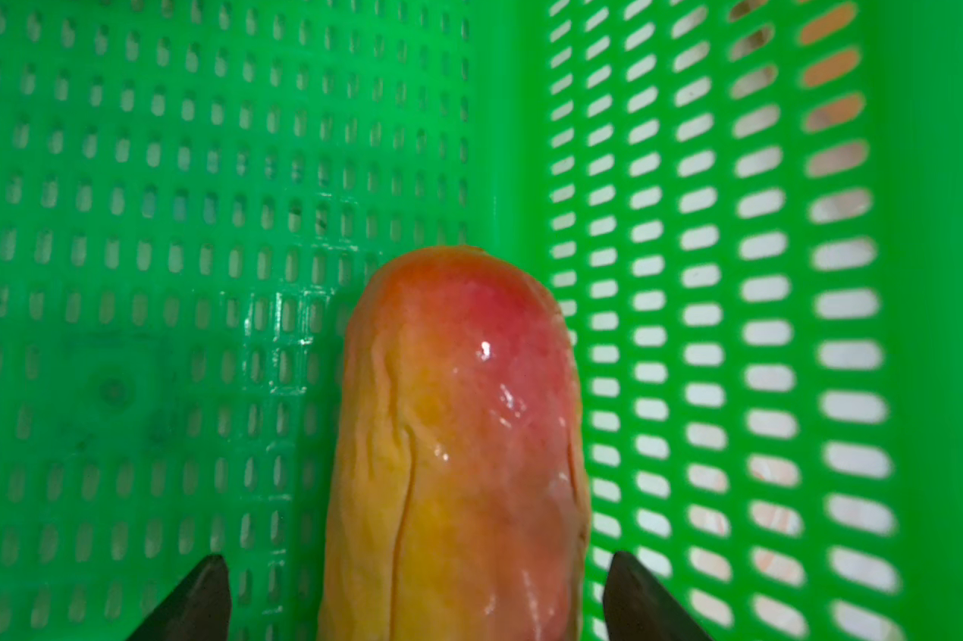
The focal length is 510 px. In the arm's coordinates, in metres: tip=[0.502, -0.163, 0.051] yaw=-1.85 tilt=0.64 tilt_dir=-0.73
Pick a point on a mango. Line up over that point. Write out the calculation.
Mango: pixel (462, 492)
Going straight down, the gripper lands at: (424, 585)
Offset right in the picture: about 0.005 m
Offset up in the picture: about 0.017 m
Picture right, in the arm's axes = (cos(yaw), sin(yaw)) = (cos(-1.85), sin(-1.85)) = (-0.276, -0.961)
Picture up, in the arm's axes = (-sin(yaw), cos(yaw)) = (0.961, -0.276)
Move = offset right * picture right + offset up * picture up = 0.005 * (-0.276, -0.961) + 0.017 * (0.961, -0.276) = (0.015, -0.009) m
Target = tip + move = (0.502, -0.163) + (0.015, -0.009) = (0.517, -0.172) m
Length of the move = sqrt(0.015^2 + (-0.009)^2) = 0.017 m
Lined up already (within 0.02 m)? 0.017 < 0.02, so yes
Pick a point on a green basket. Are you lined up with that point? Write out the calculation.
Green basket: pixel (77, 167)
Going straight down, the gripper lands at: (424, 585)
Offset right in the picture: about -0.071 m
Offset up in the picture: about 0.081 m
Picture right, in the arm's axes = (cos(yaw), sin(yaw)) = (cos(-1.85), sin(-1.85)) = (-0.276, -0.961)
Picture up, in the arm's axes = (-sin(yaw), cos(yaw)) = (0.961, -0.276)
Move = offset right * picture right + offset up * picture up = -0.071 * (-0.276, -0.961) + 0.081 * (0.961, -0.276) = (0.097, 0.046) m
Target = tip + move = (0.502, -0.163) + (0.097, 0.046) = (0.599, -0.117) m
Length of the move = sqrt(0.097^2 + 0.046^2) = 0.107 m
Lined up (within 0.02 m)? 0.107 >= 0.02, so no
